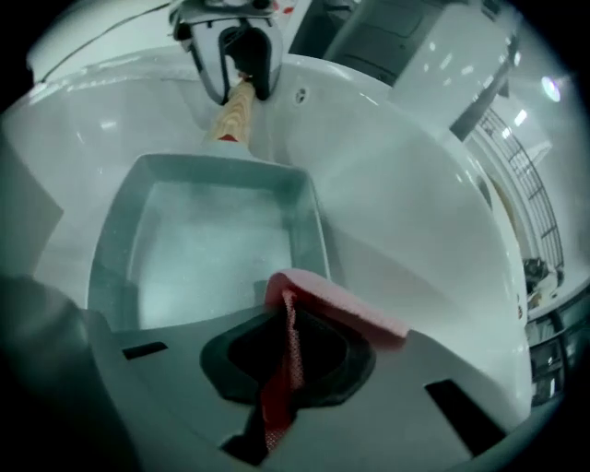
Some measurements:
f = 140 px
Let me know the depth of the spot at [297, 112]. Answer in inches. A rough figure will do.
5 inches.
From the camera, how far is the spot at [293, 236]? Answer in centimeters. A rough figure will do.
13 centimeters.
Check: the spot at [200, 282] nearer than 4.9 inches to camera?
Yes.
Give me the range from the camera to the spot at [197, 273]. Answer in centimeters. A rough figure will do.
9 centimeters.
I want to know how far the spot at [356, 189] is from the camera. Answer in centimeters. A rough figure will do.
10 centimeters.
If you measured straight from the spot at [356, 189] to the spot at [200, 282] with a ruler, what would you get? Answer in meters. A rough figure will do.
0.14 meters.
